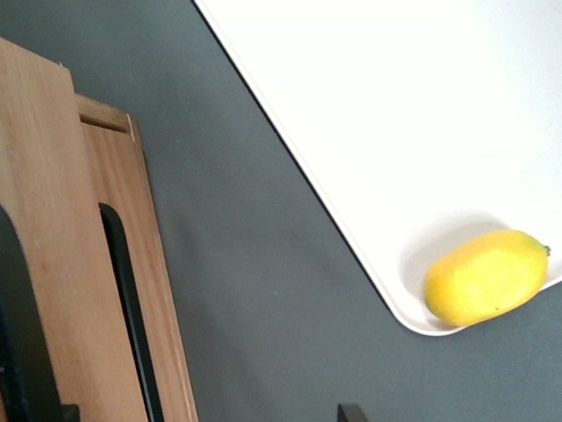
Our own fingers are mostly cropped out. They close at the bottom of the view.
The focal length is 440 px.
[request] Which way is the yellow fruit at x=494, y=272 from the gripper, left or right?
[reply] right
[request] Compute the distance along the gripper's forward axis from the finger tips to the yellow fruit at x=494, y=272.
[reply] 132 mm
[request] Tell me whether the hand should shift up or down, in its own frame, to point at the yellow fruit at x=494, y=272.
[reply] up
